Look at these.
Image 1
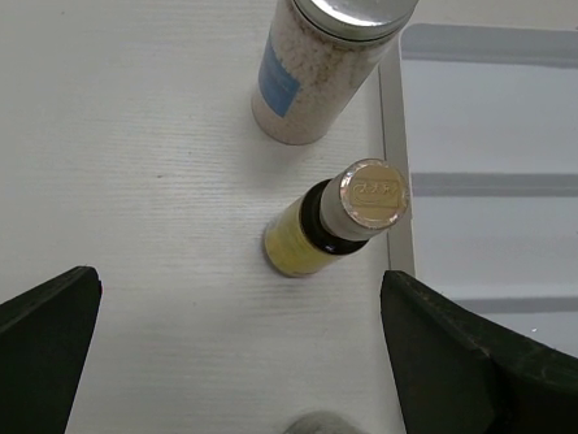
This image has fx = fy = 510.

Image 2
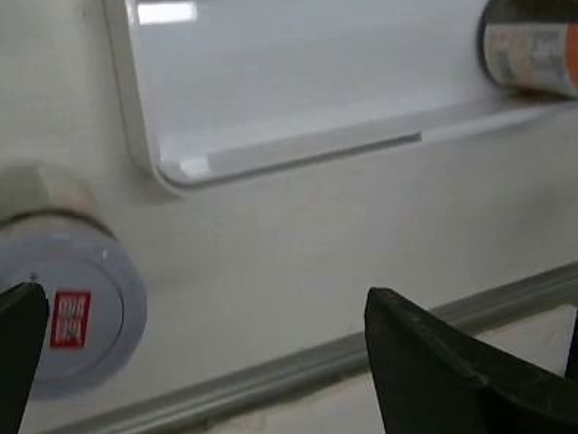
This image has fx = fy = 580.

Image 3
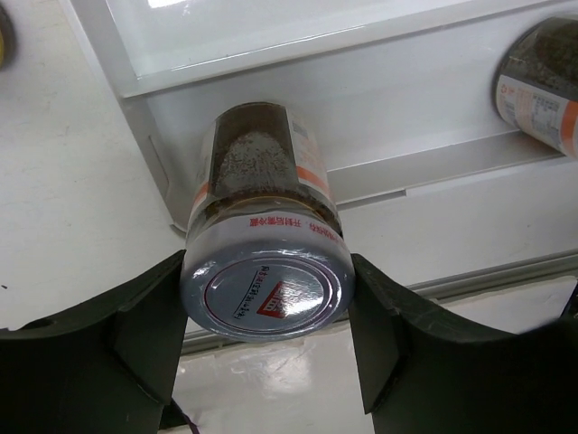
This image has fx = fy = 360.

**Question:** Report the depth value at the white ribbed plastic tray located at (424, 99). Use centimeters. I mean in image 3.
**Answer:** Looks like 20.6 cm.

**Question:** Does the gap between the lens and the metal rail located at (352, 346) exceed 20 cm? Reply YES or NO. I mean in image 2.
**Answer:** YES

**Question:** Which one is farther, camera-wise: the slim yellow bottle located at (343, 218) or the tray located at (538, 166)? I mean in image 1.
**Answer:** The tray, I'd say.

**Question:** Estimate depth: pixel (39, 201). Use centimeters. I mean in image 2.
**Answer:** Somewhere near 19.1 cm.

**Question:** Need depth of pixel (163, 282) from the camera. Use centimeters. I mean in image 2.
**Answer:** I'd estimate 29.3 cm.

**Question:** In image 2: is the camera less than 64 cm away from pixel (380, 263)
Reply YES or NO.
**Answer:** YES

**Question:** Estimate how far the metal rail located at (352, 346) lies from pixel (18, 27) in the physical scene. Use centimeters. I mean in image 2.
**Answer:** ~26.3 cm

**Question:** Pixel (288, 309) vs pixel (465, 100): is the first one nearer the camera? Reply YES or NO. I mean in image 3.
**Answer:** YES

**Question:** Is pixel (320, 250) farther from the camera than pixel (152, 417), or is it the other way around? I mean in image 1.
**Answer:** Pixel (152, 417) sits farther back.

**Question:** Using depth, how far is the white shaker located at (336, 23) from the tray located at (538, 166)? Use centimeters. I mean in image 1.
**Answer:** Roughly 23.3 cm in a straight line.

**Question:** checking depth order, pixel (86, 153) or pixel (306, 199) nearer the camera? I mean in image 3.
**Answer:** Pixel (306, 199) is the nearer one.

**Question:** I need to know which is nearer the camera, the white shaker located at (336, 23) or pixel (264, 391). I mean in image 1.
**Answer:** the white shaker located at (336, 23)

